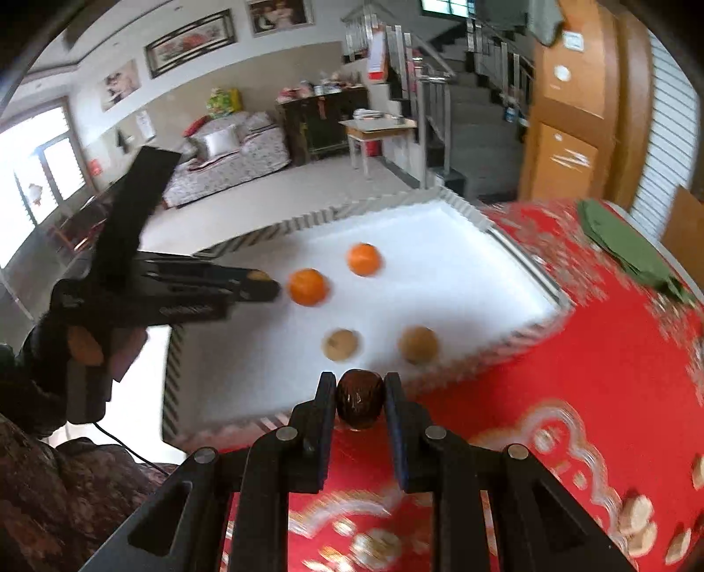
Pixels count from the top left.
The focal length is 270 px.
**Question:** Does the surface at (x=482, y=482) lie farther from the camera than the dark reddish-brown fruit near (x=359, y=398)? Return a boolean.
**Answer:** False

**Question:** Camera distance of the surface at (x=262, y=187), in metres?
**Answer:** Roughly 2.53 m

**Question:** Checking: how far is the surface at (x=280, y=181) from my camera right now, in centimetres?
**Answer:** Roughly 257 cm

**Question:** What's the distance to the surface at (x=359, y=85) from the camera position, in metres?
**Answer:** Roughly 2.37 m

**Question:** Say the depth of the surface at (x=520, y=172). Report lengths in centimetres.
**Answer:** Roughly 202 cm

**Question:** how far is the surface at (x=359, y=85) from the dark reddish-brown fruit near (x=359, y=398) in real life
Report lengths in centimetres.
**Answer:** Roughly 354 cm

